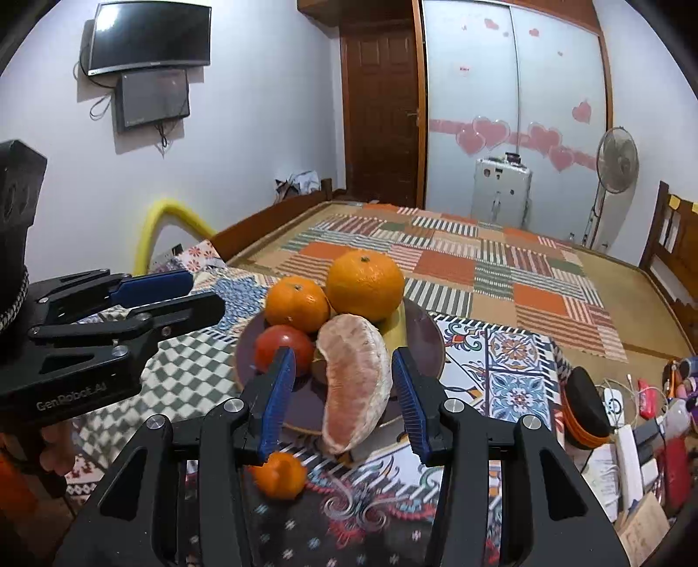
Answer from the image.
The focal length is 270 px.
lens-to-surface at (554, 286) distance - 668mm
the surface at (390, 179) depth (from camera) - 2594mm
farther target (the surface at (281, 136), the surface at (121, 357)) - the surface at (281, 136)
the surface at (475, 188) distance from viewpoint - 1480mm
